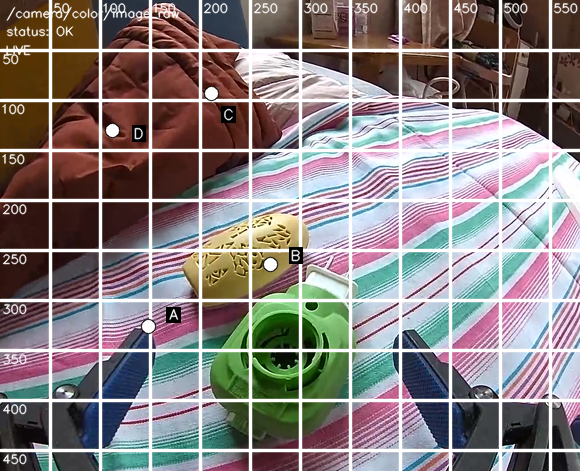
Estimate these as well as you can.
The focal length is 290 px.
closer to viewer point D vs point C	point D
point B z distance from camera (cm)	14.5
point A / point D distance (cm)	16.9
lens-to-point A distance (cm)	14.1
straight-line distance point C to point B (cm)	18.2
